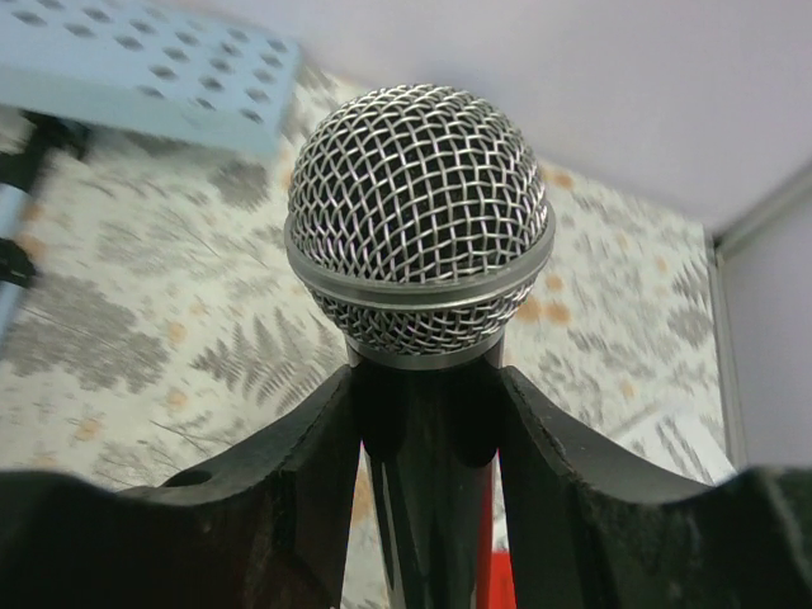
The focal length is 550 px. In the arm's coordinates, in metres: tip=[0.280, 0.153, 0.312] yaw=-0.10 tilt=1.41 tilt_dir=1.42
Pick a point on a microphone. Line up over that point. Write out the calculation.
Microphone: at (419, 216)
Spot straight below the gripper: (428, 378)
Gap right in the image ≈ -0.018 m
Gap up in the image ≈ 0.005 m
Image right, in the arm's axes = (cos(yaw), sin(yaw)) = (cos(-0.10), sin(-0.10)) = (0.995, -0.100)
Image up, in the arm's axes = (-sin(yaw), cos(yaw)) = (0.100, 0.995)
Move = gap right × image right + gap up × image up = -0.018 × (0.995, -0.100) + 0.005 × (0.100, 0.995) = (-0.017, 0.007) m
New position = tip + move = (0.280, 0.153) + (-0.017, 0.007) = (0.263, 0.160) m
Distance to move = √((-0.017)² + 0.007²) = 0.018 m
Lined up already (within 0.02 m)? 0.018 < 0.02, so yes
